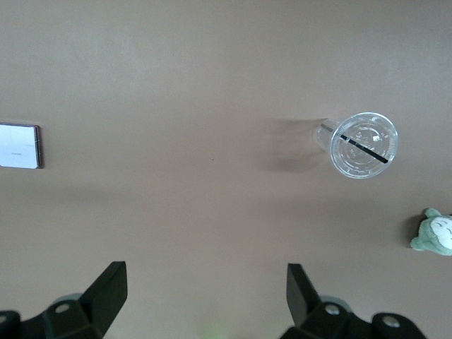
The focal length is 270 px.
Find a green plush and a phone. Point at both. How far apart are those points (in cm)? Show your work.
Green plush: at (435, 233), depth ≈ 52.1 cm
Phone: at (19, 146), depth ≈ 53.1 cm
Difference across the image ≈ 82.5 cm
Depth difference = 53.1 − 52.1 = 1.0 cm
Straight-line distance = √(difference across the image² + depth difference²) = √(82.5² + 1.0²) = 82.5 cm
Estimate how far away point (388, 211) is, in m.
0.572
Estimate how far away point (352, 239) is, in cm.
59.1
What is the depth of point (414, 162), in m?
0.544
